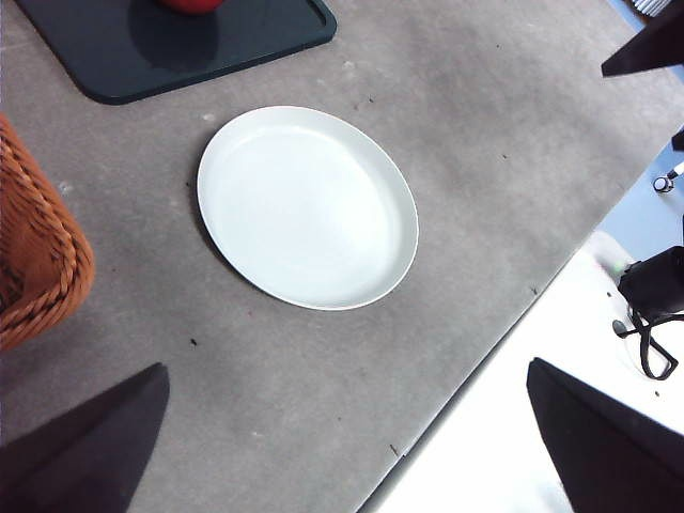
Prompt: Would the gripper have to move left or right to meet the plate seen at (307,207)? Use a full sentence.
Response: Aligning the TCP with the plate requires a shift to the left.

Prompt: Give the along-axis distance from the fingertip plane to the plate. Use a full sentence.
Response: Only counting the approach direction, the plate is forward of the fingertip plane by 287 mm.

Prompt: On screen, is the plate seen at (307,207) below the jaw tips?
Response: No.

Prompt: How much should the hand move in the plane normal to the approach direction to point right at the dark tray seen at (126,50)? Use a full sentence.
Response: The in-plane displacement from the gripper axis to the dark tray seen at (126,50) amounts to 180 mm left and 89 mm up.

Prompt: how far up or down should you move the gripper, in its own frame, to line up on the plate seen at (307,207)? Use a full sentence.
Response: For the arm to point straight at the plate seen at (307,207), its up/down shift in the gripper's own frame is 32 mm down.

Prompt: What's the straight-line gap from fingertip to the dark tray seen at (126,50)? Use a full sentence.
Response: The distance from the fingertips to the dark tray is 377 mm.

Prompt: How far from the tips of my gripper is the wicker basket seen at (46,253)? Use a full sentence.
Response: The separation between the fingertips and the wicker basket measures 217 mm.

